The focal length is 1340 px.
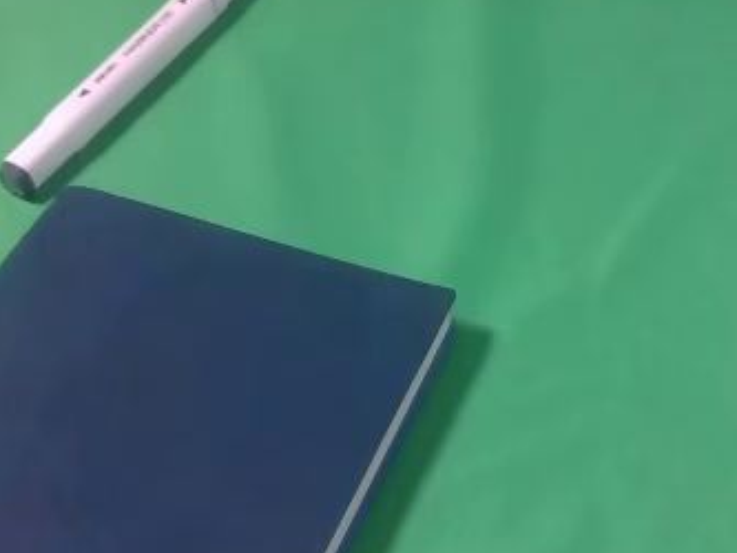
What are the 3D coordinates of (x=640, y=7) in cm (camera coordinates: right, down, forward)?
(11.3, -11.2, 55.5)

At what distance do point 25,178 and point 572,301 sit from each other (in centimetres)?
20.6

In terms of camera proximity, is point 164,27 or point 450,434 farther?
point 164,27

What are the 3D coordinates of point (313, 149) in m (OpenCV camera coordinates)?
(-0.021, -0.049, 0.520)

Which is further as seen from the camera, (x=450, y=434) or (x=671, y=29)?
(x=671, y=29)

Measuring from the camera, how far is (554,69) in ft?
1.759

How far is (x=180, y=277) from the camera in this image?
0.458 m

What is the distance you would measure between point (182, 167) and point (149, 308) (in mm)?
86

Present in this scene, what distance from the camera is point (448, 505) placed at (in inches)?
16.38

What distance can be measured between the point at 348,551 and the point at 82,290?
0.432 feet

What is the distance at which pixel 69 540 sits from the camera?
15.74 inches

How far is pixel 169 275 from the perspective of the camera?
0.460 metres

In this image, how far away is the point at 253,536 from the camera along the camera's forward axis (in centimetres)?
39.4

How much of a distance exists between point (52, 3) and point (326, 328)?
23.8 centimetres

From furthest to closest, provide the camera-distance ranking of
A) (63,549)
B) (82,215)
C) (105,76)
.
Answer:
(105,76), (82,215), (63,549)

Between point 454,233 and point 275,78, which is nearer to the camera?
point 454,233

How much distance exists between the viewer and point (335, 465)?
0.406 metres

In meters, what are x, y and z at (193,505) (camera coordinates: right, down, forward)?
(-0.052, 0.068, 0.403)

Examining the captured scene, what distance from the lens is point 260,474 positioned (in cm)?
40.7

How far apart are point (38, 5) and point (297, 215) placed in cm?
17.6

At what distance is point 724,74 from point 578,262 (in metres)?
0.113

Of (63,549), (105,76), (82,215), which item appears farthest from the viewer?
(105,76)

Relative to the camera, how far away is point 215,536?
1.297 feet
